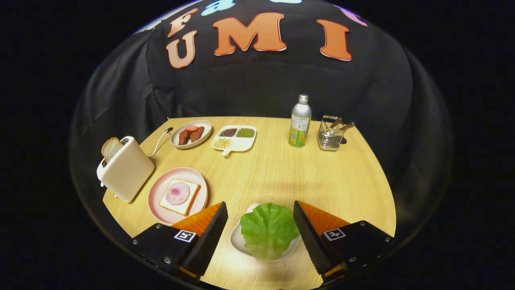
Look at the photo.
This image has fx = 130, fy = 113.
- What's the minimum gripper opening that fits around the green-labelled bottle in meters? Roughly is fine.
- 0.06 m
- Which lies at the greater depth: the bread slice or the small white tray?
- the bread slice
